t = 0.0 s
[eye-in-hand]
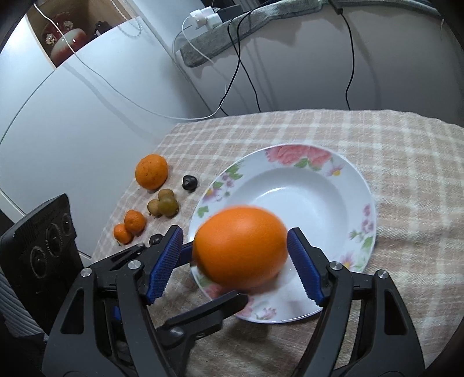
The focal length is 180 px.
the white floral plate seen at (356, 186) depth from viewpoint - 12.8 cm.
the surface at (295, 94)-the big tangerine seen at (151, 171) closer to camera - The big tangerine seen at (151, 171).
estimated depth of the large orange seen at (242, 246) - 9.9 cm.
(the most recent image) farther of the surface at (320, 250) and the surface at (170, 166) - The surface at (170, 166).
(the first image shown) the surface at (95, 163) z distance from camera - 34.7 cm.
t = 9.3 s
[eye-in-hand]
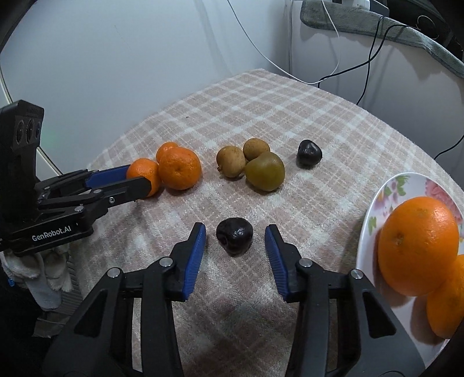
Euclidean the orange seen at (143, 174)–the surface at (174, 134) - 9.3 cm.
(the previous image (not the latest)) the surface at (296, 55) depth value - 30.8 cm.
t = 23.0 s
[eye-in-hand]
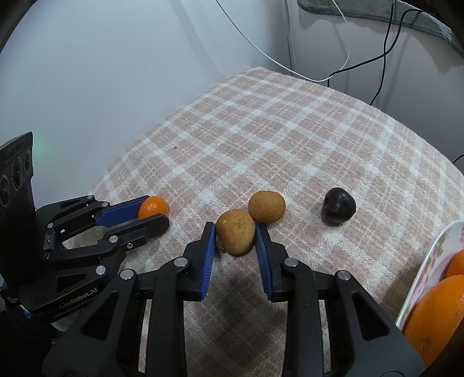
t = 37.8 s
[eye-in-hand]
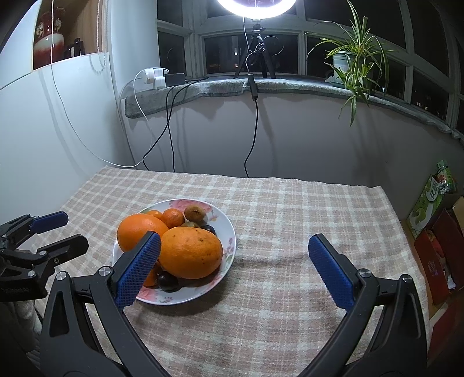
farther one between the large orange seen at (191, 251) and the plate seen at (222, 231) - The plate.
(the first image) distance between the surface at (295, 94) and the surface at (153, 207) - 41.8 cm.
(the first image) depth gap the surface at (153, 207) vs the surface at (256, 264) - 16.8 cm.
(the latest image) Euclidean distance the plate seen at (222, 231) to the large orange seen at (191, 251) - 8.1 cm.
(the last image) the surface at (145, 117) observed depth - 52.1 cm.
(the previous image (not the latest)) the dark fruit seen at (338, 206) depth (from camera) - 10.5 cm.
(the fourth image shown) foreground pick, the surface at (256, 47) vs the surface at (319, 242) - The surface at (319, 242).
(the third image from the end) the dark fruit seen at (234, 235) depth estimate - 11.2 cm.
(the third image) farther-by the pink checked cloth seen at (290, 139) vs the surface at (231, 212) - 5.2 cm.
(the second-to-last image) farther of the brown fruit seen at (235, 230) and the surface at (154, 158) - The surface at (154, 158).
